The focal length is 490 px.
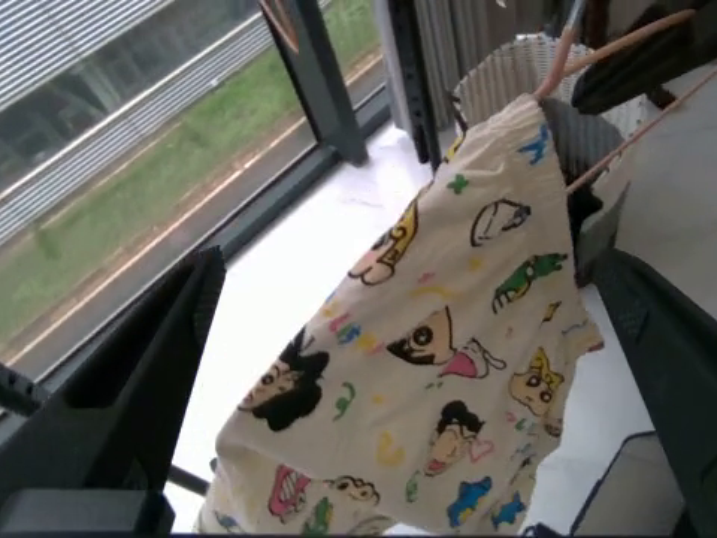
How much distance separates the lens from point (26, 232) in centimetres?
118.1

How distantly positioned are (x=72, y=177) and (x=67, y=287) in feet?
0.982

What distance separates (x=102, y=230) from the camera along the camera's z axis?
1.303m

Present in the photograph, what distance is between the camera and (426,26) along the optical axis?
144.7cm

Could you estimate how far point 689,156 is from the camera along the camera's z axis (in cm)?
138.8

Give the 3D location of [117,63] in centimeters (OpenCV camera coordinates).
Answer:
(-58.8, -50.1, 118.1)

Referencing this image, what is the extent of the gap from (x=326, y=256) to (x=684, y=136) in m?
1.135

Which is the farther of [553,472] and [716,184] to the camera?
[716,184]

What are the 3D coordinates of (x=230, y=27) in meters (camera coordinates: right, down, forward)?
(-0.357, -0.672, 1.348)

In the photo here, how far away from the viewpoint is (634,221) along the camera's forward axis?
129.8 centimetres

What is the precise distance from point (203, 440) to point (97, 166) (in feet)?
2.417

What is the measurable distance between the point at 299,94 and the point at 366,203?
42.0cm

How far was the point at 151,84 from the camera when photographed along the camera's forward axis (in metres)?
1.253

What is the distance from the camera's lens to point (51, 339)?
1.316 m

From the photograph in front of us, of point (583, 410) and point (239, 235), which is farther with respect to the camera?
point (239, 235)

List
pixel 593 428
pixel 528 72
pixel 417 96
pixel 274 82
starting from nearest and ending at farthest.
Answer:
pixel 417 96 < pixel 593 428 < pixel 528 72 < pixel 274 82

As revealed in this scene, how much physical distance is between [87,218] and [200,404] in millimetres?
564

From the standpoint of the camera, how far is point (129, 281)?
1409 mm

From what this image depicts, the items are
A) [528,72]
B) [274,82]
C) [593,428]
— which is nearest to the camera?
[593,428]

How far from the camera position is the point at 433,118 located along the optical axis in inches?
35.14

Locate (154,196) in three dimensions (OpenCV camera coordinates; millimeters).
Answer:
(-575, -205, 1370)

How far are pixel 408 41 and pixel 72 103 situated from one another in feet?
2.768

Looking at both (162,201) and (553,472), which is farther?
(162,201)
